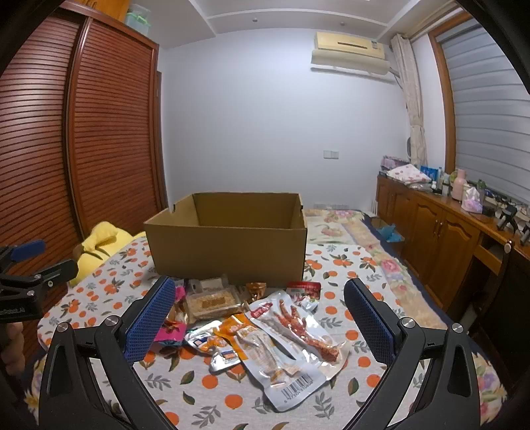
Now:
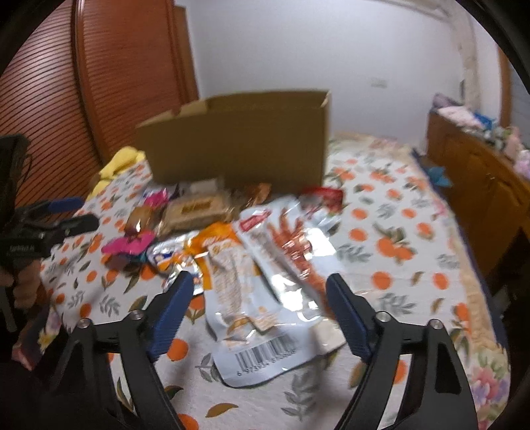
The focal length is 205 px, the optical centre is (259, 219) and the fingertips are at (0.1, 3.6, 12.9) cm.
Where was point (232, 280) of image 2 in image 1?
[263, 351]
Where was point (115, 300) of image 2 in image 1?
[162, 377]
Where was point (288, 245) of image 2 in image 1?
[291, 325]
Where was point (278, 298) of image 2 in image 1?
[292, 357]
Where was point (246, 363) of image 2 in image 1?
[288, 393]
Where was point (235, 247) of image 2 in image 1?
[256, 330]
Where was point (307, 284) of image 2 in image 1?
[308, 345]
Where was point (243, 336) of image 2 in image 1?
[282, 379]
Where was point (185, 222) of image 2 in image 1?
[207, 313]
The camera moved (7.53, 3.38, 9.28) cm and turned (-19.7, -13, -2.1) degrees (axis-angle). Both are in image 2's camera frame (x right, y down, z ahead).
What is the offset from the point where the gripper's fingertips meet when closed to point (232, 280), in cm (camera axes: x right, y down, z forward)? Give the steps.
Same point in image 1: (263, 351)
Lens distortion: large, but it mostly cancels out here
Without the rotation = (263, 351) rotated by (19.7, 13, 2.1) degrees = (304, 269)
Shift in x = 304 - 232 = 72 px
Pixels from centre = 304 - 259 = 45 px
Depth = (focal length × move right - pixels from centre × move ahead) / shift = (205 × 7.53 - 45 × 9.28) / 72 = (1543.65 - 417.6) / 72 = 1126.05 / 72 = 15.6 cm
Right of the camera ≈ -2.1 cm
Down from the camera ≈ 4.9 cm
From the fingertips = (right, down, depth) - fingertips = (-2.1, 4.9, 15.6) - (0.1, 3.6, 12.9) = (-2.2, 1.3, 2.7) cm
Between the fingers? no
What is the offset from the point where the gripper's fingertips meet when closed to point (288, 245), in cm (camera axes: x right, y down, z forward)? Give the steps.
Same point in image 1: (291, 325)
Lens distortion: large, but it mostly cancels out here
Without the rotation = (291, 325) rotated by (19.7, 13, 2.1) degrees = (333, 252)
Shift in x = 333 - 288 = 45 px
Pixels from centre = 333 - 259 = 74 px
Depth = (focal length × move right - pixels from centre × move ahead) / shift = (205 × 7.53 - 74 × 9.28) / 45 = (1543.65 - 686.72) / 45 = 856.93 / 45 = 19.0 cm
Right of the camera = (x - centre x) × depth / focal length = (288 - 259) × 19.0 / 205 = 2.7 cm
Down from the camera = (y - centre y) × depth / focal length = (245 - 219) × 19.0 / 205 = 2.4 cm
From the fingertips = (right, down, depth) - fingertips = (2.7, 2.4, 19.0) - (0.1, 3.6, 12.9) = (2.6, -1.2, 6.1) cm
Between the fingers? no
